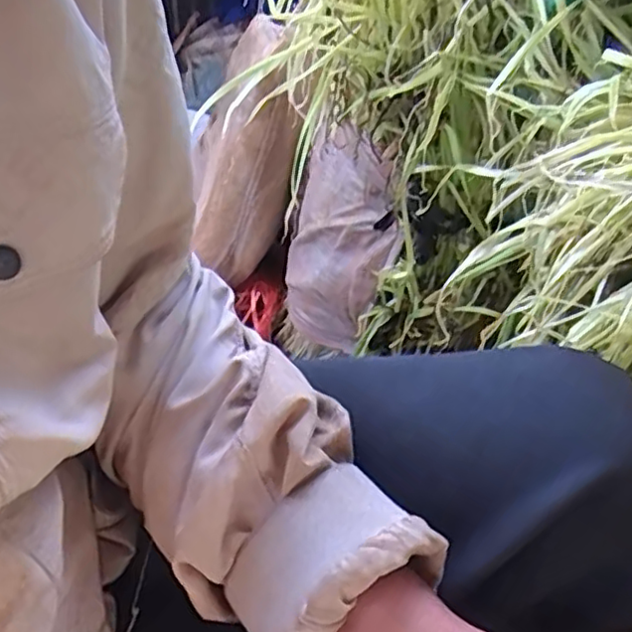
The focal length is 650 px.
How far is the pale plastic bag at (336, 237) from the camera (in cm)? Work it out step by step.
Edges: (364, 134), (314, 346)
Actual size ≈ 26.9 cm
Apparent size = √((364 − 314)² + (346 − 134)²) = 218 px
Depth = focal length × actual size / apparent size = 650 × 26.9 / 218 = 80.2 cm
